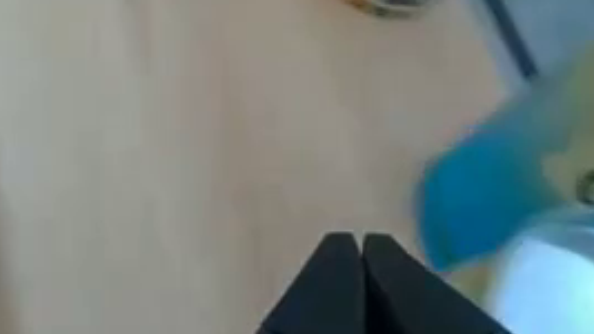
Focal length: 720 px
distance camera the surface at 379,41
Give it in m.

I'd estimate 0.269 m.

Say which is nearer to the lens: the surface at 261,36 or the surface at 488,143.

It's the surface at 488,143.

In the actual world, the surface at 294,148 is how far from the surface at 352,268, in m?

Estimated: 0.139 m.

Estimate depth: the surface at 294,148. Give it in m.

Depth: 0.231 m.

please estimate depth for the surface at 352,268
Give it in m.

Depth: 0.093 m.

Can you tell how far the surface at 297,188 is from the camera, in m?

0.224 m, roughly.

